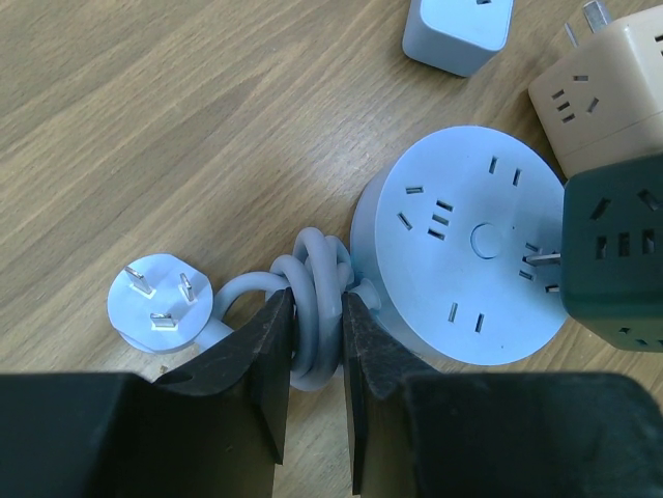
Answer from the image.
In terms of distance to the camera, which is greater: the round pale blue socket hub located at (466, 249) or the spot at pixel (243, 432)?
Checking the round pale blue socket hub located at (466, 249) against the spot at pixel (243, 432), the farther from the camera turns out to be the round pale blue socket hub located at (466, 249).

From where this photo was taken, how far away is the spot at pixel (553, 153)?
The distance from the camera to the spot at pixel (553, 153) comes out to 21.2 cm.

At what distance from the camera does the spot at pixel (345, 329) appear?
From the viewpoint of this photo, the spot at pixel (345, 329) is 11.9 cm away.

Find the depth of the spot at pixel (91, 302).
The distance between the lens and the spot at pixel (91, 302) is 16.3 cm.

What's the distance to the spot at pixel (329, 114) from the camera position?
Measured from the camera, the spot at pixel (329, 114) is 19.3 cm away.

